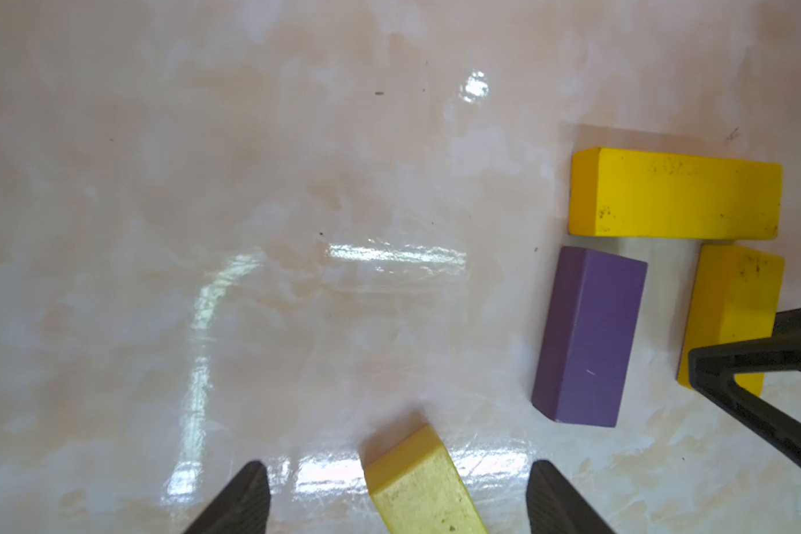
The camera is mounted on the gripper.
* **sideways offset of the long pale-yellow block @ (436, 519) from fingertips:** 0.011 m right
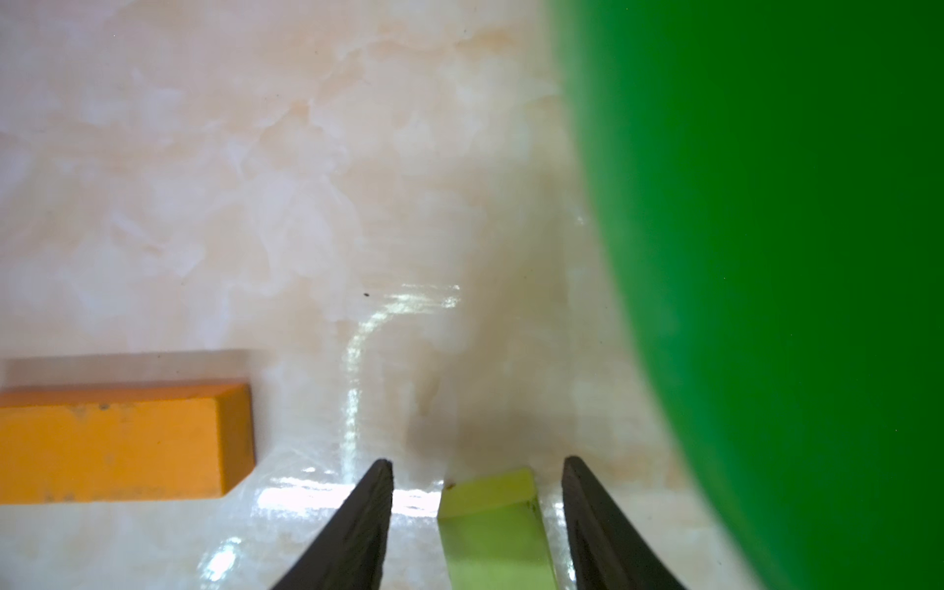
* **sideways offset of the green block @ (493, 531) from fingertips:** 0.006 m right
